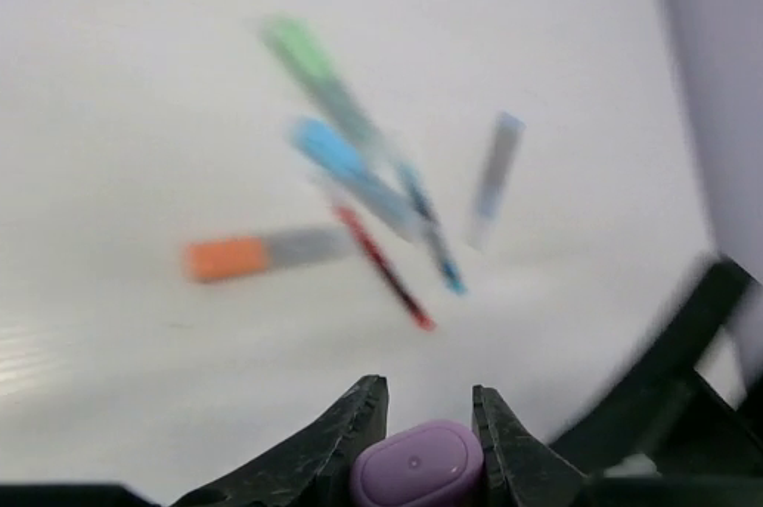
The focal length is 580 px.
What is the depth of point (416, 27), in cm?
49.1
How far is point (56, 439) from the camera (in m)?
0.305
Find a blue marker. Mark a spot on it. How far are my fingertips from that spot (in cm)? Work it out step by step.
Where the fingertips would meet: pixel (426, 394), depth: about 14.9 cm
Blue marker: pixel (313, 139), depth: about 41.7 cm
Forward = object depth - fingertip depth = 41.7 - 14.9 = 26.8 cm
Right of the fingertips: about -9.2 cm
Down from the fingertips: about -15.4 cm
Straight-line distance = sqrt(forward^2 + right^2 + down^2) = sqrt(26.8^2 + (-9.2)^2 + (-15.4)^2) = 32.2 cm
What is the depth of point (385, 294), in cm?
44.2
